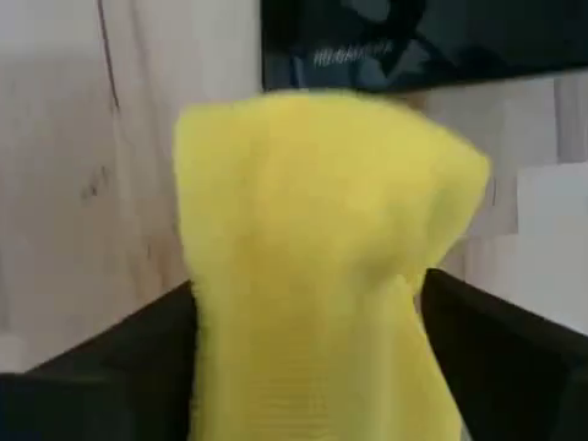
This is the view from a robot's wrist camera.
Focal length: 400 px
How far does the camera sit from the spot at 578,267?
202 millimeters
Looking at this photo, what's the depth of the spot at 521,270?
195 millimeters
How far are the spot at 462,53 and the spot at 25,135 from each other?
190 millimeters
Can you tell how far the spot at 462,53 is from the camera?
182 millimeters
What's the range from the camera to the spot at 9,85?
149 millimeters
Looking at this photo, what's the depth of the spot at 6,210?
151 millimeters
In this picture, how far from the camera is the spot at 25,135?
151 millimeters
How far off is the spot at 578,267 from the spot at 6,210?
263 millimeters
